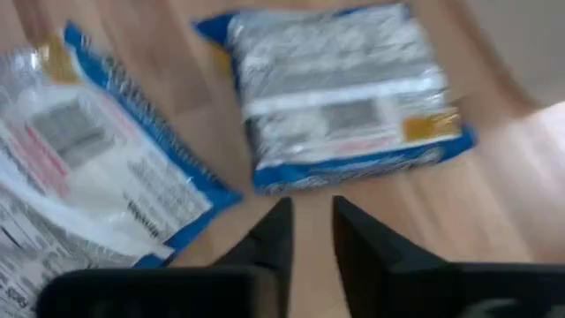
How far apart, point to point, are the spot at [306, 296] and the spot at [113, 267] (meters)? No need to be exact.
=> 0.10 m
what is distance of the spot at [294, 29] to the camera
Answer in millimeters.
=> 162 mm
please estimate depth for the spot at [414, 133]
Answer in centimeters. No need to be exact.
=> 15 cm
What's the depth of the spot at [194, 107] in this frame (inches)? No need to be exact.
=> 7 in
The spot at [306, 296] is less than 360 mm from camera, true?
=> yep
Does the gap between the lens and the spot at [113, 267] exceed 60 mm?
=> yep
